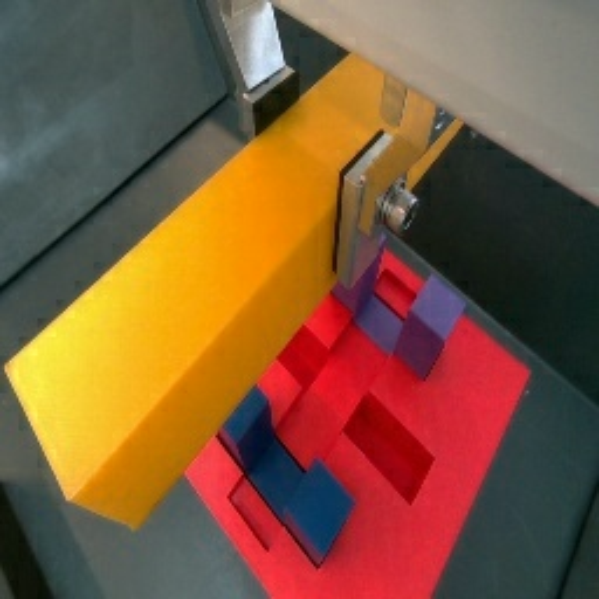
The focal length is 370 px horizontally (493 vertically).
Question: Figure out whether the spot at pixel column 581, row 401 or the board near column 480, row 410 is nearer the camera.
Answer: the board near column 480, row 410

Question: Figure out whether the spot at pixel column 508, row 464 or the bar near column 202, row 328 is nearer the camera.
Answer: the bar near column 202, row 328

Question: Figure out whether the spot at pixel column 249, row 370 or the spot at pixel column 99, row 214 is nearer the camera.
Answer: the spot at pixel column 249, row 370

